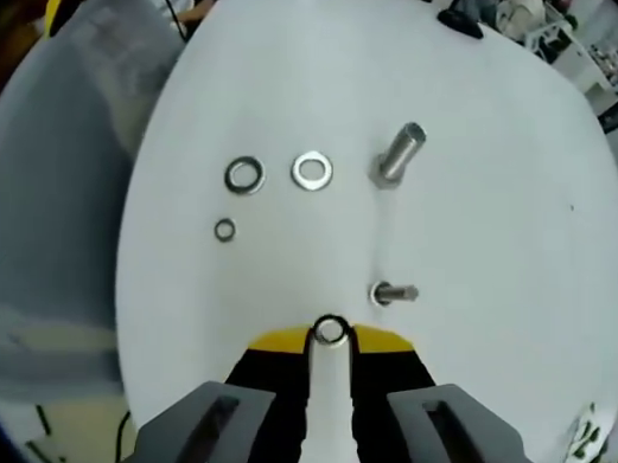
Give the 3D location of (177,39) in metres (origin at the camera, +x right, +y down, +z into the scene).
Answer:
(-0.188, -0.259, 0.235)

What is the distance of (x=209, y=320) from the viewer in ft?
0.583

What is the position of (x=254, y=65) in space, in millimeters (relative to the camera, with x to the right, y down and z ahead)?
(-65, -188, 237)

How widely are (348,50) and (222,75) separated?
0.156 metres

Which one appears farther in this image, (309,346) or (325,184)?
(325,184)

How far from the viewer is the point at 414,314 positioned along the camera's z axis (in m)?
0.186

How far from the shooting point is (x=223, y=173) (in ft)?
0.673

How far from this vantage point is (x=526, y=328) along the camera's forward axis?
0.184 m

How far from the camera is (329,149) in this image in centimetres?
21.5

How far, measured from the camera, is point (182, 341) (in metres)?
0.172

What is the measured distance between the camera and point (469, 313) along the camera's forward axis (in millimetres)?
187

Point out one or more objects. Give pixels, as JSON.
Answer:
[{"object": "held small washer", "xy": [330, 332]}]

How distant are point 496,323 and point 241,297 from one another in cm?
23.8

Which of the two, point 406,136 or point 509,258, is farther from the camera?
point 509,258

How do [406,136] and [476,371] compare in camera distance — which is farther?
[476,371]

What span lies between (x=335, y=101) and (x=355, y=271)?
167 millimetres

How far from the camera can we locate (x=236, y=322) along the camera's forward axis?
7.04 inches

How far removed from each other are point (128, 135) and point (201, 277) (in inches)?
8.09
